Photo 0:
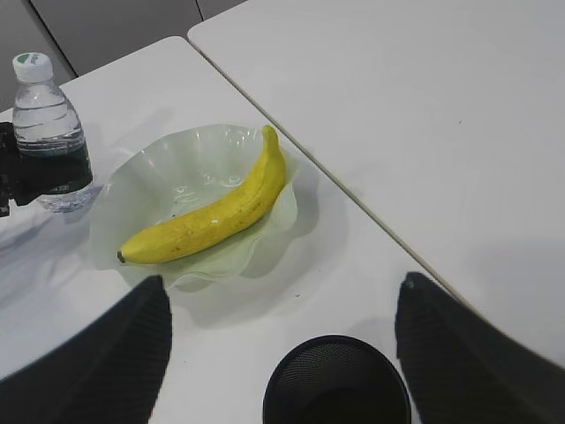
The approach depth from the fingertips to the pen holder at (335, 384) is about 13.6 centimeters.
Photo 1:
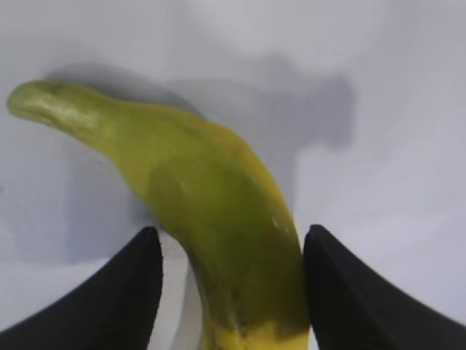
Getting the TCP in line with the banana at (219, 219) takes 0.3 centimeters left and 2.1 centimeters up.
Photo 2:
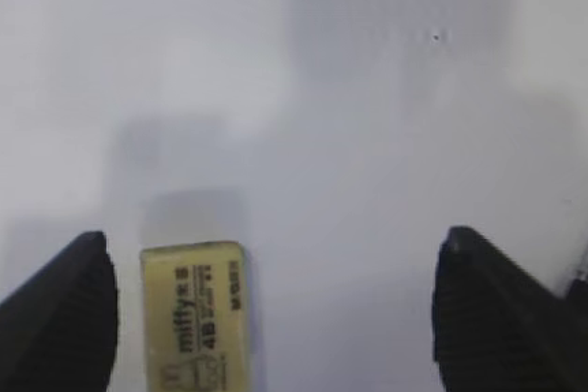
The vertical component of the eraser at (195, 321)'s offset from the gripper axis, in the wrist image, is 2.7 centimeters down.
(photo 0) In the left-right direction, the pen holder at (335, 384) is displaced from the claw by 4.3 centimeters right.
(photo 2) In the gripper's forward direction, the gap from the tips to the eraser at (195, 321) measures 1.2 centimeters.
